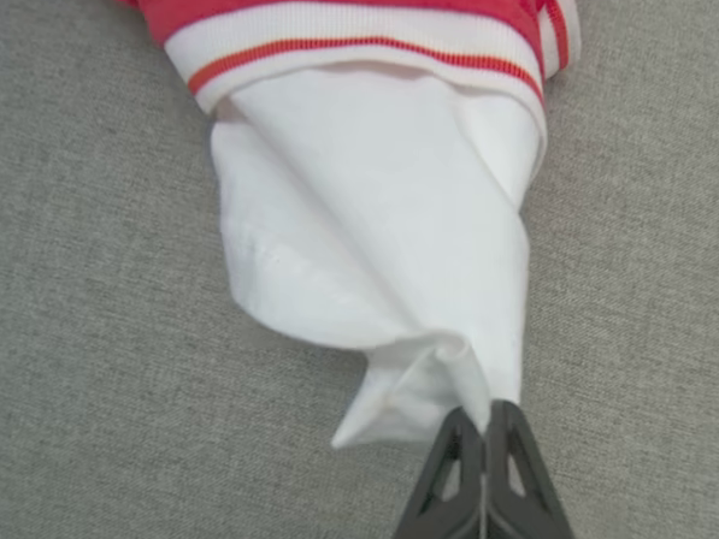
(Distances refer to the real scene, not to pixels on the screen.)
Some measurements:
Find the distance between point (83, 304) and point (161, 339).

0.022 m

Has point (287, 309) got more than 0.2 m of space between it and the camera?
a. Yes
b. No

b. No

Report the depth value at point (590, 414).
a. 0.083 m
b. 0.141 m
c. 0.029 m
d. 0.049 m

b. 0.141 m

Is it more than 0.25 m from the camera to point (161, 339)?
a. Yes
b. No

b. No

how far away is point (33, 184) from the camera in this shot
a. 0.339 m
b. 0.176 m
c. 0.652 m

b. 0.176 m

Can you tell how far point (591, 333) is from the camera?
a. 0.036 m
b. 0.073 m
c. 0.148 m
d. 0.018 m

c. 0.148 m

